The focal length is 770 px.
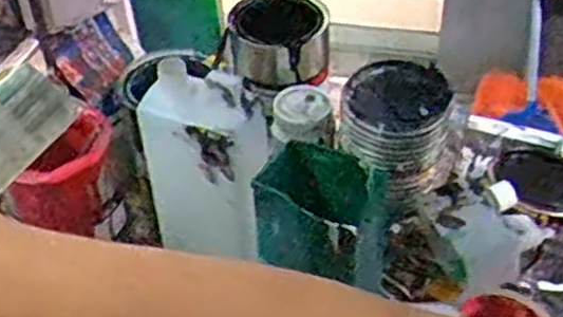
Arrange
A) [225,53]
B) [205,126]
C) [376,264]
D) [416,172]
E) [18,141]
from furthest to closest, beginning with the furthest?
1. [225,53]
2. [416,172]
3. [376,264]
4. [205,126]
5. [18,141]

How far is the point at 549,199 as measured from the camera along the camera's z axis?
2.574 ft

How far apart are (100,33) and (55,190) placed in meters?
0.177

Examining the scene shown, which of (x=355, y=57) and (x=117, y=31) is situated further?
(x=355, y=57)

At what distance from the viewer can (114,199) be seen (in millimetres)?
752

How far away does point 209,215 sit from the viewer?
71.1 centimetres

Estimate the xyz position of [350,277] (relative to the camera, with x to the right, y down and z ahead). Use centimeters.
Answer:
(6.0, 10.4, 68.2)

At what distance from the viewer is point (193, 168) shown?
66.8cm

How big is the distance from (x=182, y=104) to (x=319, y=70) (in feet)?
0.881

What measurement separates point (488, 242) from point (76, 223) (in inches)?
15.27

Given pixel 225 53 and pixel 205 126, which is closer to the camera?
pixel 205 126

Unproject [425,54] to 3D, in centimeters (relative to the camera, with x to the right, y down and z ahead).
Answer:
(46.7, -33.8, 251.4)

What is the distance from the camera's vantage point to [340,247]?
65.2 cm

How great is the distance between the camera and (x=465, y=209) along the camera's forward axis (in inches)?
28.17

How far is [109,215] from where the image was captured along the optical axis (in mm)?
754

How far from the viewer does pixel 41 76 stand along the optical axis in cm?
77.1

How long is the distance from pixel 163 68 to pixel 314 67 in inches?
10.40

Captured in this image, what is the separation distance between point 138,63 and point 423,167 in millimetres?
306

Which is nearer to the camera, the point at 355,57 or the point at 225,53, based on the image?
the point at 225,53

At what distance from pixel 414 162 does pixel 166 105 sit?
26.0 cm

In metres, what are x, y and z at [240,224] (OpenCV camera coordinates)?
(-0.037, 0.059, 0.694)

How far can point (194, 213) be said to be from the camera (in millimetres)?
722

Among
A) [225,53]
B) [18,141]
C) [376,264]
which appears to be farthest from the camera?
[225,53]
